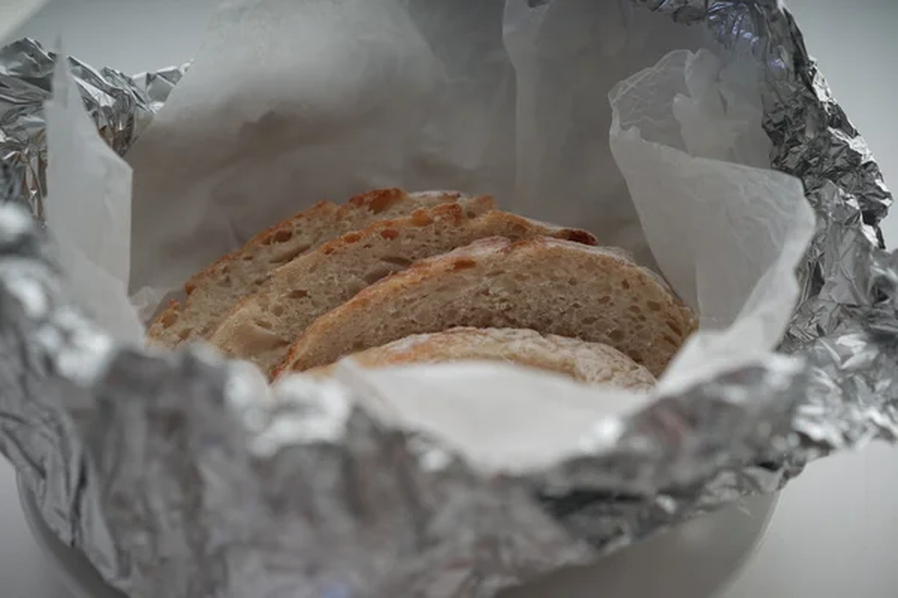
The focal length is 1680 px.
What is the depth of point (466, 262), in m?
0.551
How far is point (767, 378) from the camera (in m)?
0.416
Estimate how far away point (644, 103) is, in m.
0.584
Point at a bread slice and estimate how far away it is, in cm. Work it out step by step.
Location: (511, 301)
Edge pixels: (295, 343), (672, 295)
Size in pixels = sqrt((672 - 295)**2 + (343 - 295)**2) = 380 px
Real size ~ 12.5 cm
Distance = focal length * real size / size in pixels = 1680 * 12.5 / 380 = 55.3 cm
